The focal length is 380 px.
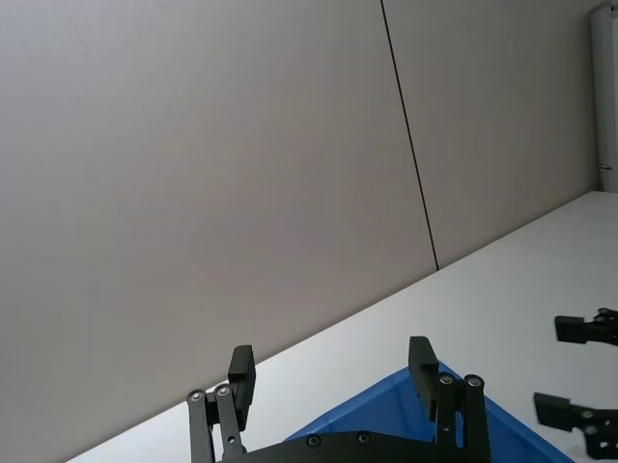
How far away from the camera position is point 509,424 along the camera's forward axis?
0.292m

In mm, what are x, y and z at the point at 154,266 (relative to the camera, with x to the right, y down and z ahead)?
(-203, 53, 495)

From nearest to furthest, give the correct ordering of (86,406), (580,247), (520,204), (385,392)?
(385,392)
(86,406)
(580,247)
(520,204)

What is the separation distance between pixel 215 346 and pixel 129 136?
30.8 centimetres

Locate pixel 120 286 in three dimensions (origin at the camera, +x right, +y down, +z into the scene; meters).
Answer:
(-0.243, 0.078, 0.482)

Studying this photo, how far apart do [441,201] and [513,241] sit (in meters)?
0.166

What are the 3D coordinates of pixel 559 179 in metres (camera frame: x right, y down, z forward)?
(0.502, -0.093, 0.761)

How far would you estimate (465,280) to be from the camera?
0.624 metres

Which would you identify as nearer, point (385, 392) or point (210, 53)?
point (385, 392)

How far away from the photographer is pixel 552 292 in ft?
1.759

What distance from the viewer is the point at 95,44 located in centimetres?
42.9

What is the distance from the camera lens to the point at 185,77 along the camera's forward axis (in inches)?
18.57

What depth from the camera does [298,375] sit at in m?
0.519

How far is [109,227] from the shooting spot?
467mm

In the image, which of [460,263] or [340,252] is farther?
[460,263]

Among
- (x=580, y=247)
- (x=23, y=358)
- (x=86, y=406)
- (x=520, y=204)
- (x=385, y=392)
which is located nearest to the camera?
(x=385, y=392)

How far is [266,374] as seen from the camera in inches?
21.26

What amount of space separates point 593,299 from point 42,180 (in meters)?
0.703

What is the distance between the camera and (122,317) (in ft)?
1.607

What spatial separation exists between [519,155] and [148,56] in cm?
64.4

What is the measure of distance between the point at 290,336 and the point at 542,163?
58.2 centimetres

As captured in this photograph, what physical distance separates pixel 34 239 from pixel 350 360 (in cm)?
41.9

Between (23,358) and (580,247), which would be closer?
(23,358)
